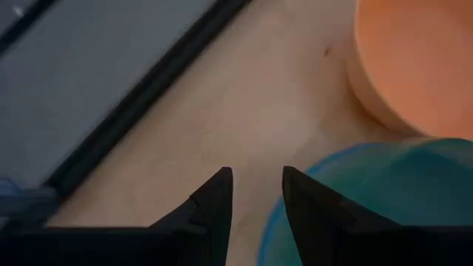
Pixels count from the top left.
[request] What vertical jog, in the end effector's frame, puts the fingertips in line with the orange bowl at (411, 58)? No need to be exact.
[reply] up: 0.05 meters
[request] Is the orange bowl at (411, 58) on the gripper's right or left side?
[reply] right
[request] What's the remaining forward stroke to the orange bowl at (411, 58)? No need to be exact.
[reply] approx. 0.14 meters
